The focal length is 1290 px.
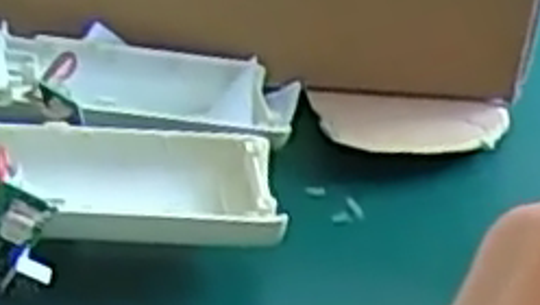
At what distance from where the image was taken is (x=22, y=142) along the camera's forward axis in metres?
0.344

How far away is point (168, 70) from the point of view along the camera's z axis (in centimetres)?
41.7

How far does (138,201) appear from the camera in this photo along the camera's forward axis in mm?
352

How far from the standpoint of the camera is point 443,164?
1.314 ft

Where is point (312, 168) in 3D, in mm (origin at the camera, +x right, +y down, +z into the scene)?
(13, 5, 390)

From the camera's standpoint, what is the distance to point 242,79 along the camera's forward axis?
0.419 metres

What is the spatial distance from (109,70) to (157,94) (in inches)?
0.71

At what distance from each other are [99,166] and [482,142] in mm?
129

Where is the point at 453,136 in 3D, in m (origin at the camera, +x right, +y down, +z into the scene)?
(0.056, -0.005, 0.403)

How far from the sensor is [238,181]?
35.2cm

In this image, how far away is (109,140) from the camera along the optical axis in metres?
0.346

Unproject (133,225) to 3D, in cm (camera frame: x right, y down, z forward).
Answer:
(-3.3, 1.8, 31.6)

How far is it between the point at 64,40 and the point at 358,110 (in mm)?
97

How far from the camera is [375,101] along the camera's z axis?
0.430 meters

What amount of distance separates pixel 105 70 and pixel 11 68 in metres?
0.033

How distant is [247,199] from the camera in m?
0.353
